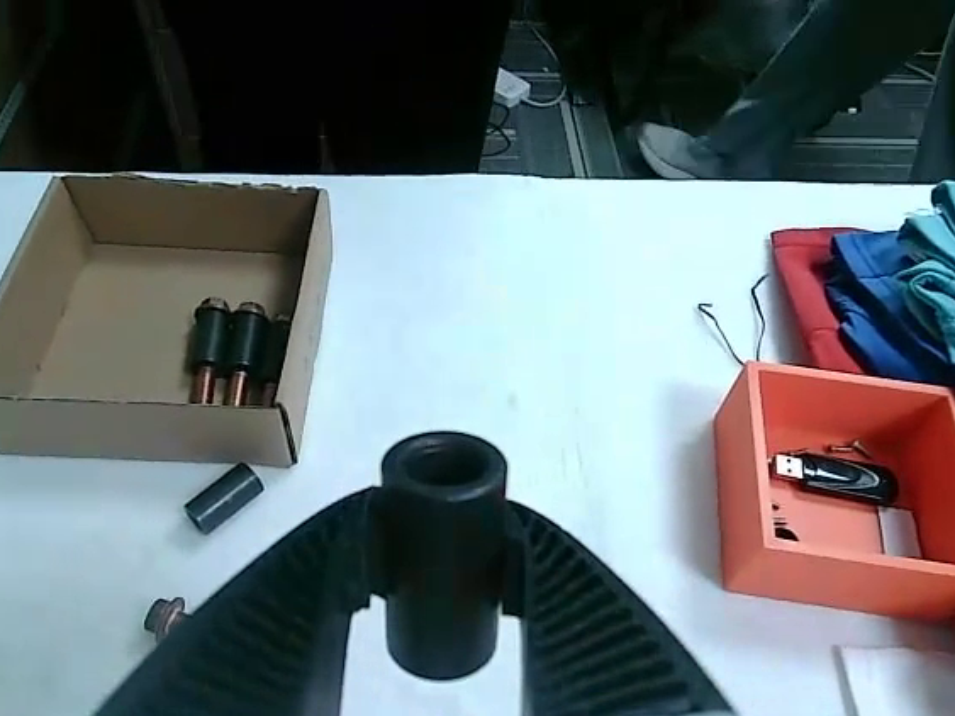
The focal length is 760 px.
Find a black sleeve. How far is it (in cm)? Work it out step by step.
Location: (445, 586)
Edges: (372, 555), (508, 555)
Span in pixels = 508 − 372 = 136 px
Real span ≈ 2.3 cm
Distance from the camera = focal length × real span / span in pixels = 760 × 2.3 / 136 = 12.9 cm
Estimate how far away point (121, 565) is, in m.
0.348
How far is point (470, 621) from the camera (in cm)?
13.1
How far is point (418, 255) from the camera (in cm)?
46.9
